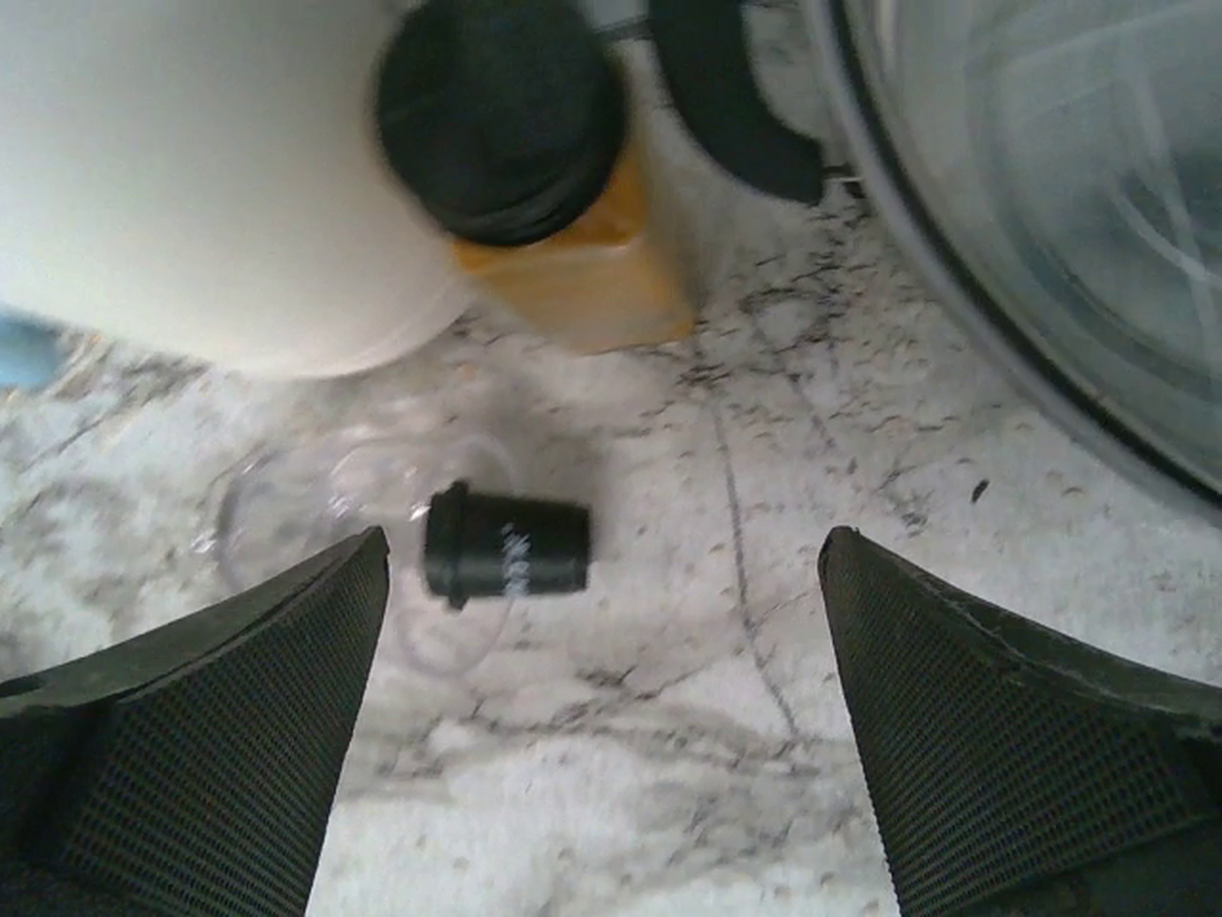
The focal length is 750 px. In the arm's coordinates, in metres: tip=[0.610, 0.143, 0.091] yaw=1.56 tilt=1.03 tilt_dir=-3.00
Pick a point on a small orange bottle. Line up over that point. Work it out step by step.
Small orange bottle: pixel (503, 96)
Where the gripper would land: (657, 558)
Offset right in the image ≈ -0.003 m
Offset up in the image ≈ 0.072 m
Image right, in the arm's axes = (cos(yaw), sin(yaw)) = (cos(1.56), sin(1.56)) = (0.011, 1.000)
Image up, in the arm's axes = (-sin(yaw), cos(yaw)) = (-1.000, 0.011)
Move = offset right × image right + offset up × image up = -0.003 × (0.011, 1.000) + 0.072 × (-1.000, 0.011) = (-0.072, -0.002) m
New position = tip + move = (0.610, 0.143) + (-0.072, -0.002) = (0.538, 0.141) m
Length of the move = √((-0.072)² + (-0.002)²) = 0.072 m
Lined up to begin with (within 0.02 m)? 0.072 ≥ 0.02, so no
